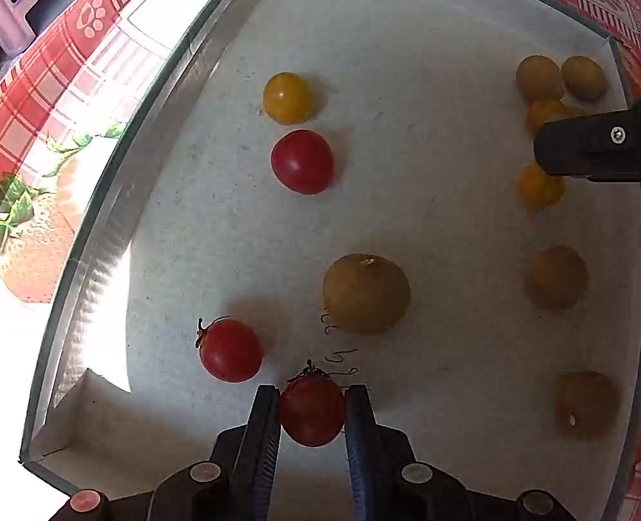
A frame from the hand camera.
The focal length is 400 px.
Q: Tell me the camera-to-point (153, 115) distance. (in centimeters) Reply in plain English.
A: 13.3 cm.
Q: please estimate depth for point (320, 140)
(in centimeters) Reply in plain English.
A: Point (320, 140) sits about 14.0 cm away.
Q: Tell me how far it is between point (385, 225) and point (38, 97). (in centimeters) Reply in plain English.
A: Around 15.4 cm.
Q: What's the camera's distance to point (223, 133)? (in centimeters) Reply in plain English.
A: Its depth is about 15.7 cm.
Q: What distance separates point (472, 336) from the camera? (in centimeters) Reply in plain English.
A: The depth is 14.0 cm.
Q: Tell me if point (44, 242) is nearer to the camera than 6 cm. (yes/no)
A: no
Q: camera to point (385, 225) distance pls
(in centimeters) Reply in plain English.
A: Approximately 14.9 cm.
